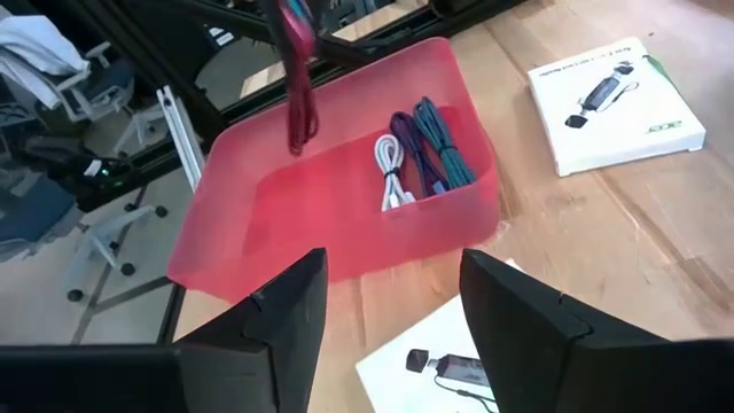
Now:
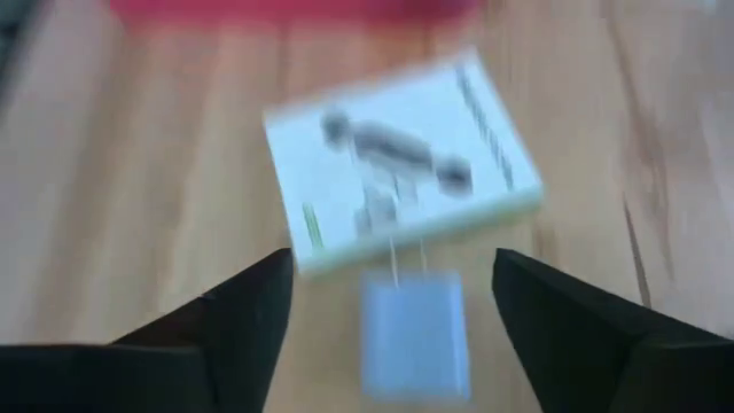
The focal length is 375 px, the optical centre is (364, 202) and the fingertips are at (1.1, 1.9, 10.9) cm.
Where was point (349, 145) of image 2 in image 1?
[429, 366]
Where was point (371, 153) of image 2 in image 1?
[452, 367]
